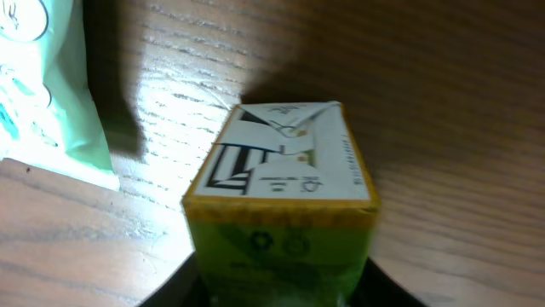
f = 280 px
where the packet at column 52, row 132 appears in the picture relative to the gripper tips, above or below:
above
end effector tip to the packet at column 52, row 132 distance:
3 in
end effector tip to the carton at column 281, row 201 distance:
2 in
